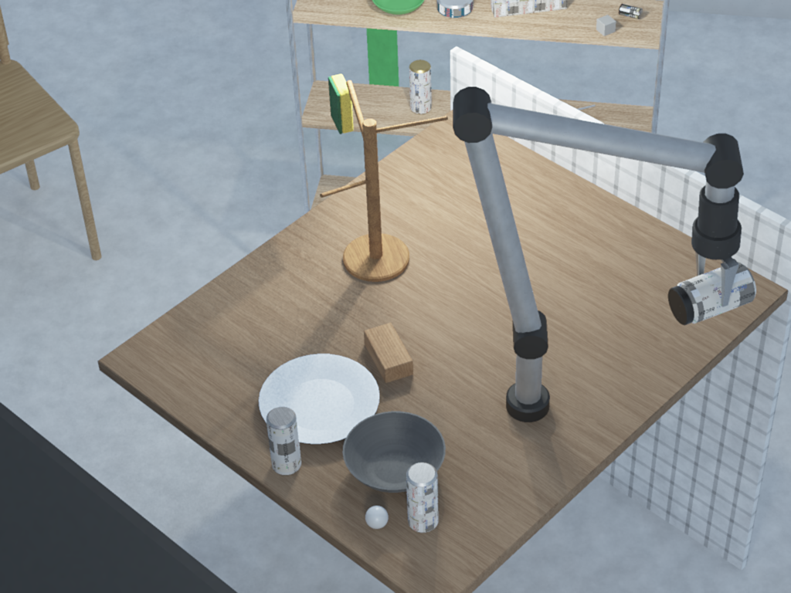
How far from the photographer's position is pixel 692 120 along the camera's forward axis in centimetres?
522.2

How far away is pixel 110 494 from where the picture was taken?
2717mm

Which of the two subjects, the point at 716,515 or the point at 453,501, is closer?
the point at 453,501

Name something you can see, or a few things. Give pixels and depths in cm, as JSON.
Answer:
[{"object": "ball", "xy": [376, 517], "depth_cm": 297.8}, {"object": "bowl", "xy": [392, 448], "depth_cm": 312.8}]

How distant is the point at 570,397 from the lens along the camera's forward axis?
3.21 m

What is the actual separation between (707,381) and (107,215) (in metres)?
2.01

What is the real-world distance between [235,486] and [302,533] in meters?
0.23

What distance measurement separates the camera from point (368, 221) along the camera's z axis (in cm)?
340.9

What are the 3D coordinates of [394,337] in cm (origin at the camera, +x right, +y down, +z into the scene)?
(-0.2, 7.9, 328.0)

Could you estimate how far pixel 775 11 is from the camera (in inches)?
219.05

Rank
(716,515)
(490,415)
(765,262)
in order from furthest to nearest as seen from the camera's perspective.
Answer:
1. (716,515)
2. (765,262)
3. (490,415)

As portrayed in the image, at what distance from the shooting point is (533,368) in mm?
3088

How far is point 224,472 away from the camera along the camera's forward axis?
428.8 cm

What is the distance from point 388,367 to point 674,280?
0.62 meters

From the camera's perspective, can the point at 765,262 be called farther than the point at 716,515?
No

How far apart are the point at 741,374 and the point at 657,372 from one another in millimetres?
458

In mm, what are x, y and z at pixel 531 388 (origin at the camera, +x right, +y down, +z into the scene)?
(246, 168, 3125)

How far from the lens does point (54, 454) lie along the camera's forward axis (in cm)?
278.0
